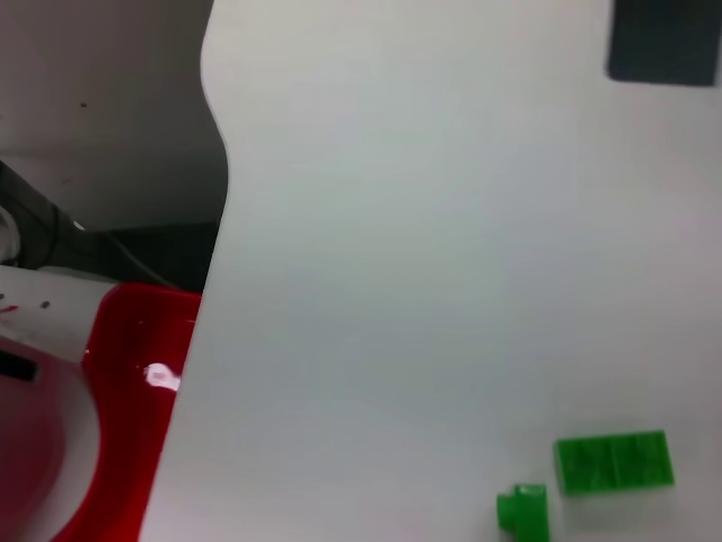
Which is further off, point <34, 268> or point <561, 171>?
Point <34, 268>
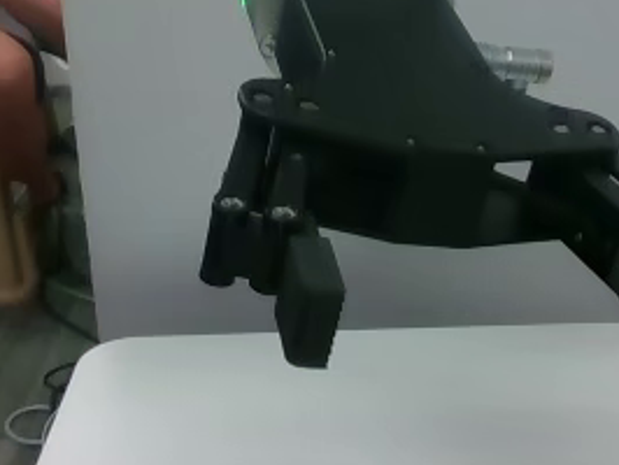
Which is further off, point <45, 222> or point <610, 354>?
Point <45, 222>
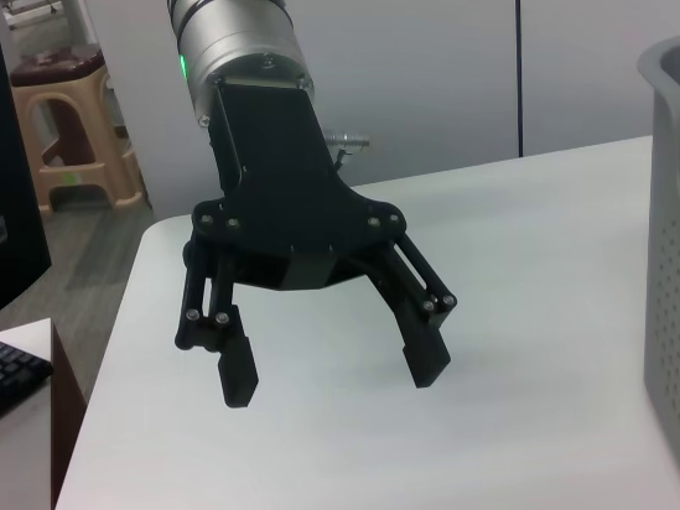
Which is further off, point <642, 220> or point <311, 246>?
Point <642, 220>
